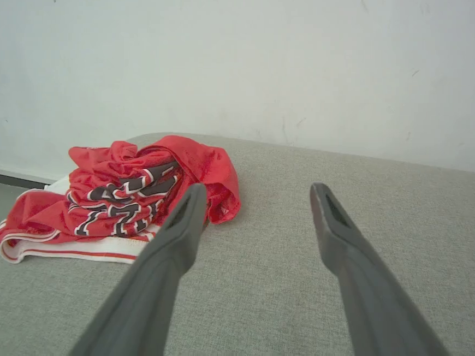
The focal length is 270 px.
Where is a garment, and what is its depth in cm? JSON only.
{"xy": [121, 195], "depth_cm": 25.4}
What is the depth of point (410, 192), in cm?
35.6
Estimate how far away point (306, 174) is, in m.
0.384
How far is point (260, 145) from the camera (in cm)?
47.4
